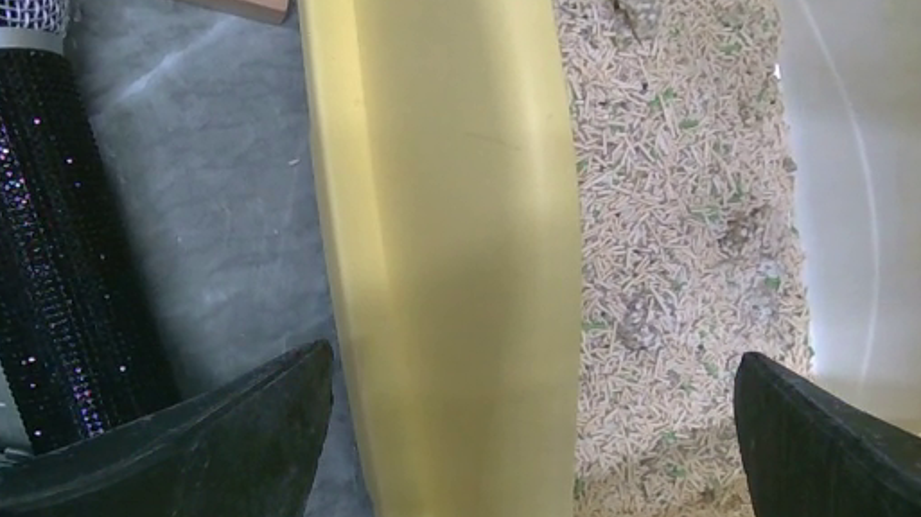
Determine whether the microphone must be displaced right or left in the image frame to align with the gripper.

right

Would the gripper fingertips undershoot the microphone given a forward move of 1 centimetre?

yes

